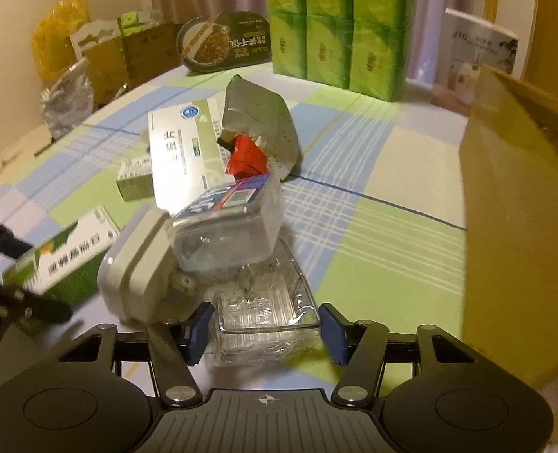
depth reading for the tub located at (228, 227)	13.5 centimeters
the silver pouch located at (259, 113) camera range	27.2 centimeters
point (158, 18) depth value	111.1 centimeters
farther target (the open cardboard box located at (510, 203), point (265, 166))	point (265, 166)
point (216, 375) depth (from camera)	15.3 centimeters
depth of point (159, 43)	106.3 centimeters
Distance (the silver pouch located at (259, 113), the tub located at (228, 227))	17.6 centimeters
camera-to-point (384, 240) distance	22.9 centimeters
